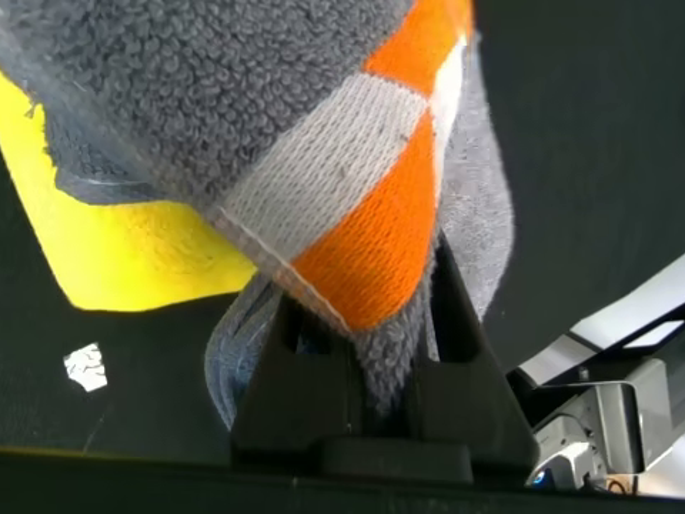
**I'm trying to tell which is farther from the camera, the surface at <590, 122> or the yellow towel at pixel <87, 227>.**
the surface at <590, 122>

**I'm trying to tell which is farther from the camera, the surface at <79, 400> or the surface at <595, 207>.**
the surface at <595, 207>

**I'm trying to tell which is farther from the camera, the surface at <662, 29> or the surface at <592, 376>.**
the surface at <592, 376>

**What's the distance between the yellow towel at pixel <87, 227> and the surface at <602, 73>? Measure in centimeters.**
roughly 37.9cm

**More than 100cm between the camera and the surface at <584, 190>?**
no

**For the log: distance between the surface at <595, 207> and the surface at <79, 400>? Measure in centimeters.**
roughly 42.6cm

